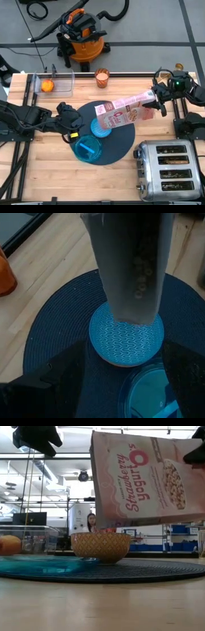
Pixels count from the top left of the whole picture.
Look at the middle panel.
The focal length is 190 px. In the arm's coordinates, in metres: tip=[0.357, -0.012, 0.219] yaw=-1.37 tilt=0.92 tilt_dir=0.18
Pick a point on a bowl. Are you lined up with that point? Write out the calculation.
Bowl: pixel (126, 336)
Spot straight below the gripper: (114, 403)
Gap right in the picture ≈ 0.019 m
Gap up in the picture ≈ 0.086 m
Picture right, in the arm's axes = (cos(yaw), sin(yaw)) = (cos(-1.37), sin(-1.37)) = (0.199, -0.980)
Picture up, in the arm's axes = (-sin(yaw), cos(yaw)) = (0.980, 0.199)
Move = gap right · picture right + gap up · picture up = 0.019 · (0.199, -0.980) + 0.086 · (0.980, 0.199) = (0.088, -0.002) m
New position = tip + move = (0.357, -0.012) + (0.088, -0.002) = (0.445, -0.014) m
Distance to move = √(0.088² + (-0.002)²) = 0.088 m
Lined up (within 0.02 m)? 0.088 ≥ 0.02, so no
